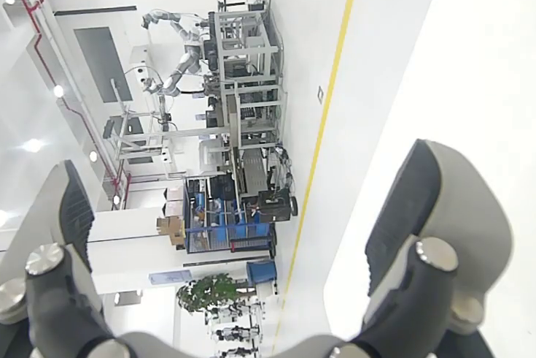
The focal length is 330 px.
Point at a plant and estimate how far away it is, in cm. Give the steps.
Pixel: (216, 288)
Opposite edges: (179, 302), (235, 282)
Span in pixels = √((235 − 179)² + (302 − 282)²) = 59 px
Physical span ≈ 106.3 cm
Distance from the camera = focal length × physical span ÷ span in pixels = 330 × 106.3 ÷ 59 = 594.6 cm
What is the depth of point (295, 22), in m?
3.407
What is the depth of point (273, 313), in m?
5.950
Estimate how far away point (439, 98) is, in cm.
31.2
